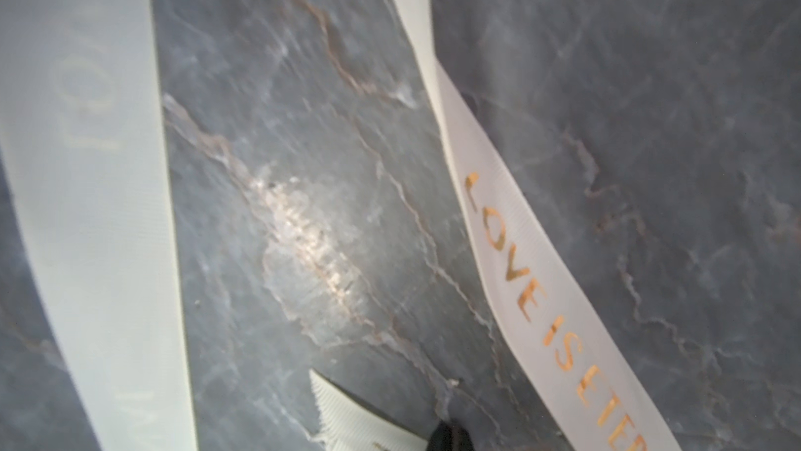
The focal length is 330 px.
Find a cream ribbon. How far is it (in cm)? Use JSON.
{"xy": [592, 392], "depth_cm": 9.2}
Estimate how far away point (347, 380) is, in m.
0.091
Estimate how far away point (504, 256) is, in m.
0.081
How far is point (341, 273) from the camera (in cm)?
8.3
